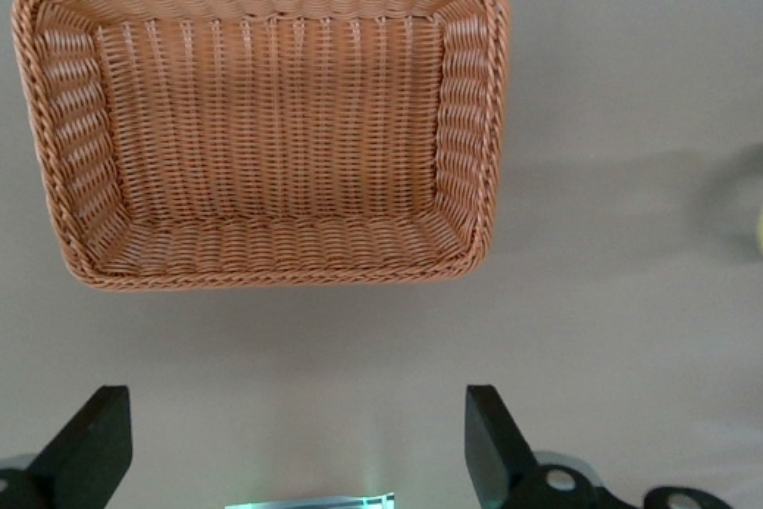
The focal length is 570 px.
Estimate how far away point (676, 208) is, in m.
0.53
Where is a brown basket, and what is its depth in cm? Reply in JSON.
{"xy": [247, 125], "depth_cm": 47.5}
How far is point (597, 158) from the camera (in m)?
0.51
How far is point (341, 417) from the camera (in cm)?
60.0
